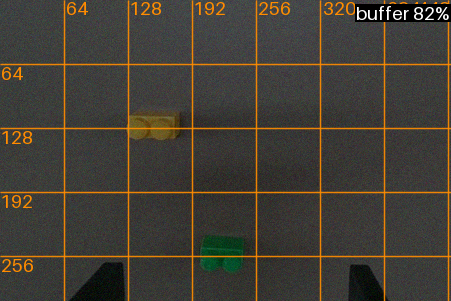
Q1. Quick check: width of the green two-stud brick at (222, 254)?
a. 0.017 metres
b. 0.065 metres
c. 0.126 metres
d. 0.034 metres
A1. b

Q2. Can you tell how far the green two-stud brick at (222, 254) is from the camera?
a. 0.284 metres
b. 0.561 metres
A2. b

